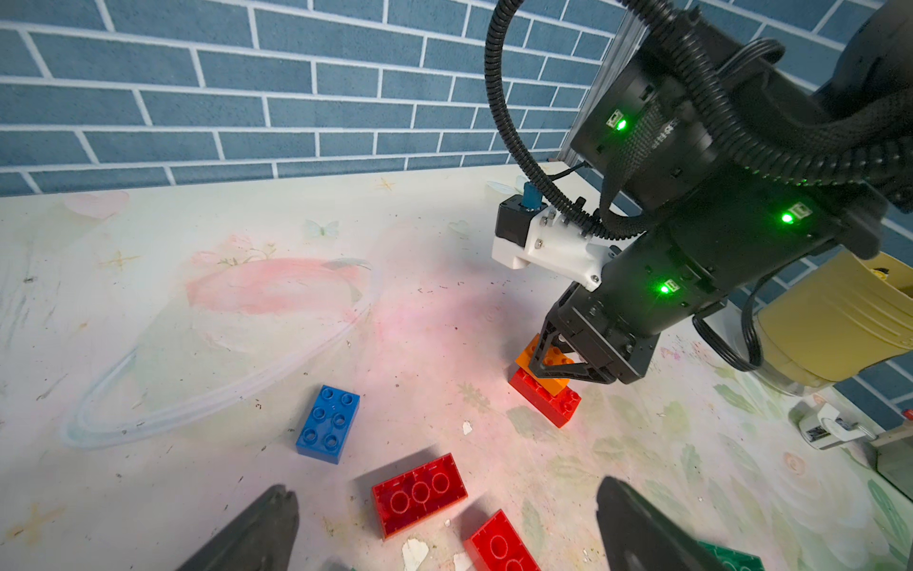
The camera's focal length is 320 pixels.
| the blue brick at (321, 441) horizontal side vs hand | left |
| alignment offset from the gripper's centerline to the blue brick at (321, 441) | 9.3 cm left, 10.4 cm down |
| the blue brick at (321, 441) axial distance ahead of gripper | 10.8 cm |
